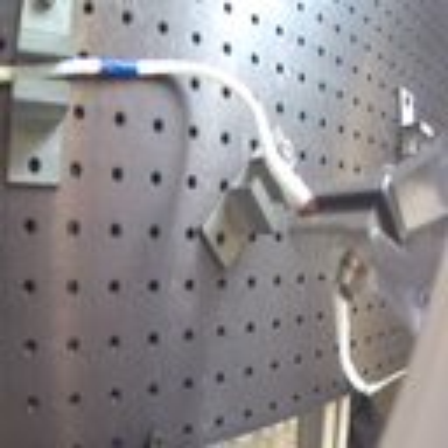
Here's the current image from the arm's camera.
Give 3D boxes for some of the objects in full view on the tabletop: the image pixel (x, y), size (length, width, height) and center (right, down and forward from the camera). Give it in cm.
1. gray bracket: [246, 211]; [5.5, 3.1, 2.8]; [1.5, -0.5, 23.9] cm

